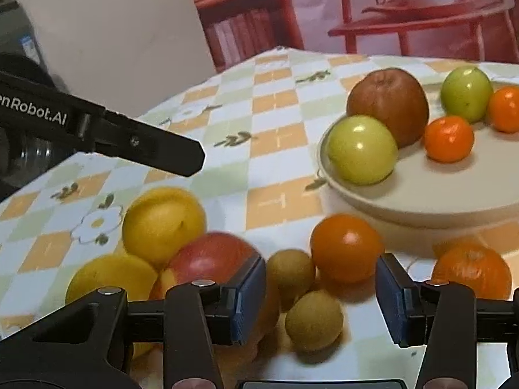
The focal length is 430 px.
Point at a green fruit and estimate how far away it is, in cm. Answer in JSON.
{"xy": [466, 92], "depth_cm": 32.4}
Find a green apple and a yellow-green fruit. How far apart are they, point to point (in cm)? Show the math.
Green apple: pixel (361, 144), depth ≈ 27.8 cm
Yellow-green fruit: pixel (316, 317), depth ≈ 18.0 cm
Difference in the image plane ≈ 8.5 cm
Depth difference = 27.8 - 18.0 = 9.8 cm
Total distance = √(difference in the image plane² + depth difference²) = √(8.5² + 9.8²) = 13.0 cm
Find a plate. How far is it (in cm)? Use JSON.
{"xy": [507, 172], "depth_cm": 27.2}
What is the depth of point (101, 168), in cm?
45.4
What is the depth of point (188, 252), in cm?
18.7
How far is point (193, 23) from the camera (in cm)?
119.2
